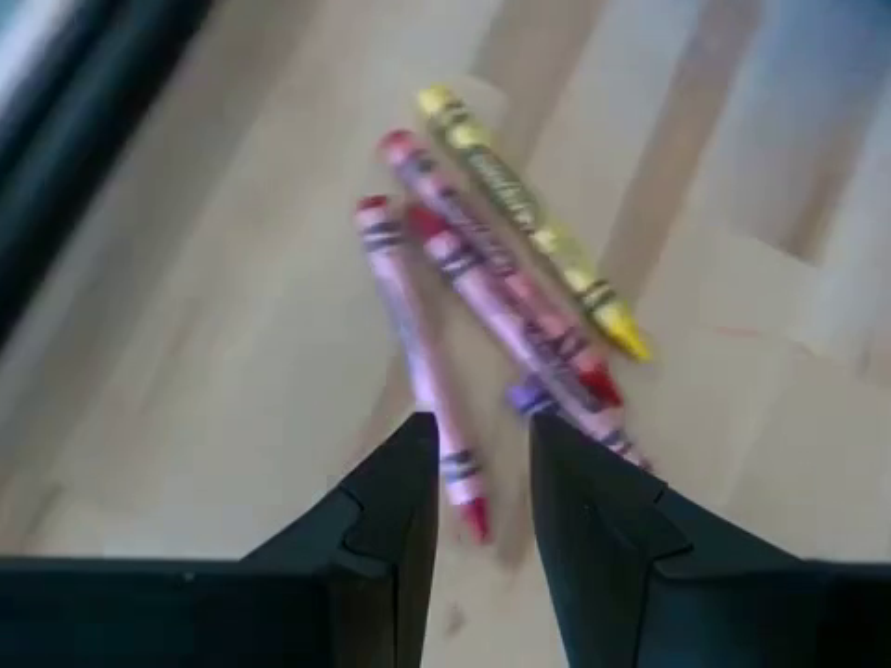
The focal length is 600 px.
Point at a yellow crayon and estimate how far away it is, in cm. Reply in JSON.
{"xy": [457, 130], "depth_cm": 16.0}
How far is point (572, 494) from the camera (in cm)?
7.8
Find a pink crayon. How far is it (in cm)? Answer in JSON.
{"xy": [413, 164], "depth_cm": 15.7}
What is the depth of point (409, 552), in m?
0.06
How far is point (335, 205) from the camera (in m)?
0.16
